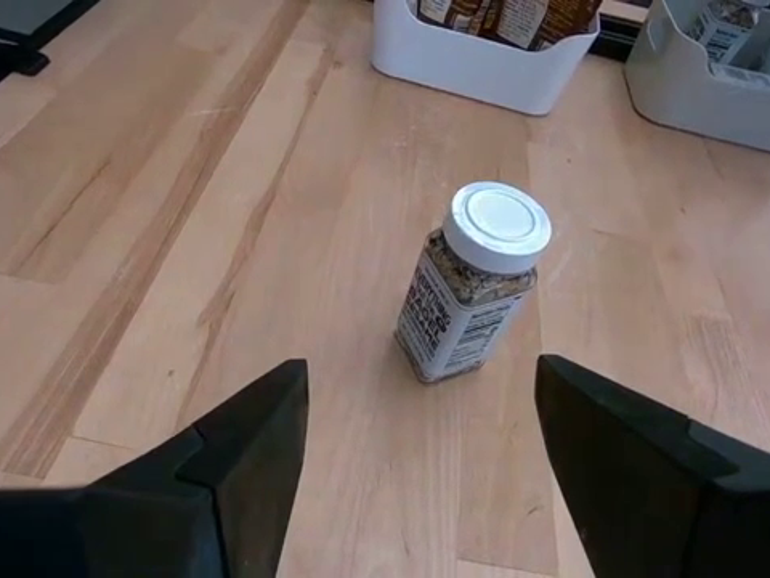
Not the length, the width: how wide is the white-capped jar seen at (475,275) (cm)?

about 5.2 centimeters

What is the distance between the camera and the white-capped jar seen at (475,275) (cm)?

about 22.4 centimeters

